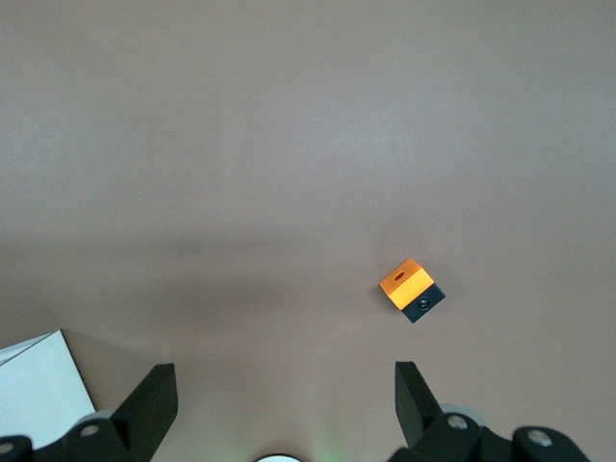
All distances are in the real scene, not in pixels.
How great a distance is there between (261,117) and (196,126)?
11.0 cm

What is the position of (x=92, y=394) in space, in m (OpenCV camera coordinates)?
(-0.410, 0.305, 0.695)

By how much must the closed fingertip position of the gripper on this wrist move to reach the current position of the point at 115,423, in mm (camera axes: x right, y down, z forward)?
(-49, -1, -51)

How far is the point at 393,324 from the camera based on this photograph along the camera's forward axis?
0.687m

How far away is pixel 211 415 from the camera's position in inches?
27.89

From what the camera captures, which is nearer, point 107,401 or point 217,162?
point 217,162

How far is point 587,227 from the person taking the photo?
2.178ft

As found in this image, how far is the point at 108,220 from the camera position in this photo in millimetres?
648

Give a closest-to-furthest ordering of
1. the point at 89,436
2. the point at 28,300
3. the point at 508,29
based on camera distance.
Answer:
the point at 89,436, the point at 508,29, the point at 28,300

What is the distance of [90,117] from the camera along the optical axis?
2.039 ft

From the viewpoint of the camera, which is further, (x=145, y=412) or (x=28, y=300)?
(x=28, y=300)

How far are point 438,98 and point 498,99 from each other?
4.05 inches

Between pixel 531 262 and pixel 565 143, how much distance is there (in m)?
0.215

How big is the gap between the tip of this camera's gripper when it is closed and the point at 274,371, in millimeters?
572

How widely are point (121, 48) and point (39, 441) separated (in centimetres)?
63.2

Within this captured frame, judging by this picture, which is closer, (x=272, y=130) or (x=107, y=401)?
(x=272, y=130)

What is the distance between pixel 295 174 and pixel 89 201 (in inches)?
14.27

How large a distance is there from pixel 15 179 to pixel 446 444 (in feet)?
2.546

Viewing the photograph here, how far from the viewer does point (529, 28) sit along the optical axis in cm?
61.2

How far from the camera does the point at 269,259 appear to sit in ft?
2.177

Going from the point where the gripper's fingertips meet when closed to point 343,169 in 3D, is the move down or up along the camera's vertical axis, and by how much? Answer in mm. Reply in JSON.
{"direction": "up", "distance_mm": 168}

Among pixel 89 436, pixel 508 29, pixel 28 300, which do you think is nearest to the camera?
pixel 89 436

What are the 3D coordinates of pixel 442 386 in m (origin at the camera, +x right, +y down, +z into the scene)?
(0.252, 0.294, 0.707)

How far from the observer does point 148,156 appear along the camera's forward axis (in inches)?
24.91

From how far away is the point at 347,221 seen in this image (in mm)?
656

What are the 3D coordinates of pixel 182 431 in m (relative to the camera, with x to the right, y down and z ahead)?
(-0.247, 0.384, 0.712)

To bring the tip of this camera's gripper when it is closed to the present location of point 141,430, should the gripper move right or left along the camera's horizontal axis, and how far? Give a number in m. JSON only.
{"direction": "left", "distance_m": 0.044}
